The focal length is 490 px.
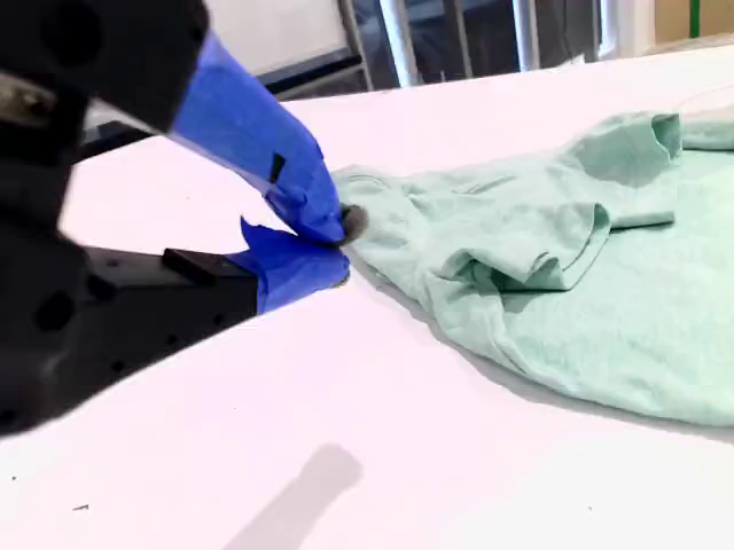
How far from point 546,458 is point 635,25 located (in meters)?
2.941

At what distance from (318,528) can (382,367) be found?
5.3 cm

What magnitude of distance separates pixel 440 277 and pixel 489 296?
0.018 metres

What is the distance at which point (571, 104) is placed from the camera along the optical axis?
0.397 meters

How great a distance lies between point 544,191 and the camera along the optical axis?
197mm

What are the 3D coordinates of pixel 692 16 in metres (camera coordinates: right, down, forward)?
(1.389, -1.272, 2.354)

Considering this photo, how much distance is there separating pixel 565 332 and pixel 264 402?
9.2 cm

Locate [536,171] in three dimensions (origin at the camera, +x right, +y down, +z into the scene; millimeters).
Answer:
(62, -45, 216)

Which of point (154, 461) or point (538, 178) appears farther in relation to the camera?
point (538, 178)

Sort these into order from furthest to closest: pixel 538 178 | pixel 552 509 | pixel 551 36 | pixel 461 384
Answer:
pixel 551 36, pixel 538 178, pixel 461 384, pixel 552 509

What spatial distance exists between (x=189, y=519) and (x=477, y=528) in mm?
68

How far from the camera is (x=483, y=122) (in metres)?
0.423

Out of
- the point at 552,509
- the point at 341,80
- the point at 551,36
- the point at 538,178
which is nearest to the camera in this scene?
the point at 552,509

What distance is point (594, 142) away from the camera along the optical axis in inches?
8.19

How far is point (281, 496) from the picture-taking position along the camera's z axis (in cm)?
11.9

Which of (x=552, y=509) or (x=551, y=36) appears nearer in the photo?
(x=552, y=509)

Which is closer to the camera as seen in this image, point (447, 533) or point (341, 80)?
point (447, 533)

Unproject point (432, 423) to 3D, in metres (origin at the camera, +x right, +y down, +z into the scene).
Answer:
(0.010, 0.045, 0.127)

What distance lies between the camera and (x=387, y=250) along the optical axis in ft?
0.627

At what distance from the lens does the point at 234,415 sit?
0.150 meters

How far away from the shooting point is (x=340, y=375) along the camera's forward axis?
0.505ft

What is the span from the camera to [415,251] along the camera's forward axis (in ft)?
0.598

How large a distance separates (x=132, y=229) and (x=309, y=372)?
0.919 feet
